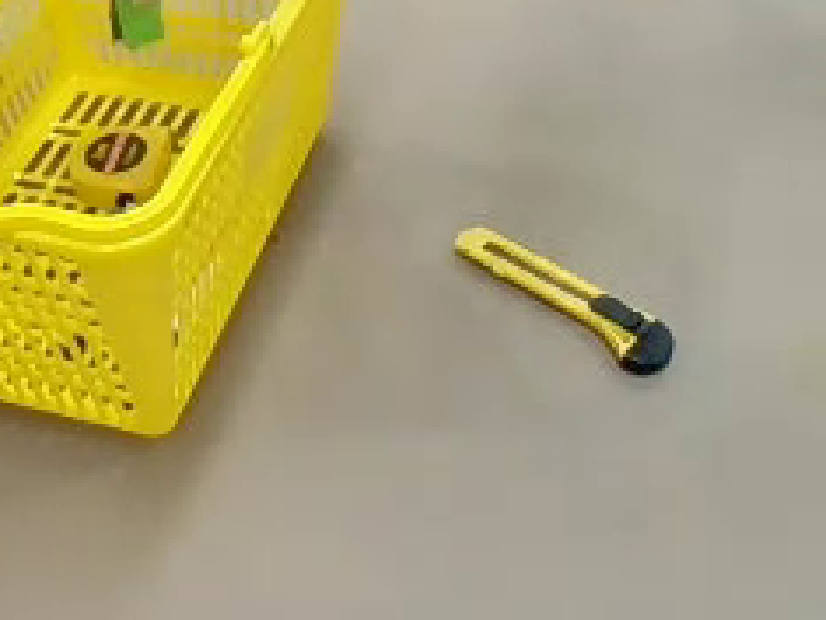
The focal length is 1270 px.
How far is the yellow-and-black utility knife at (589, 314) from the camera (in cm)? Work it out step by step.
Physical size: about 14.2 cm
Edges: (460, 239), (666, 359)
Size in the image = sqrt((666 - 460)^2 + (359 - 239)^2) = 238 px
Depth = focal length * physical size / size in the image = 1270 * 14.2 / 238 = 75.8 cm
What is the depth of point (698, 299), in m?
0.728
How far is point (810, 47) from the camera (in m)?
0.897
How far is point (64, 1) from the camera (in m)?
0.790
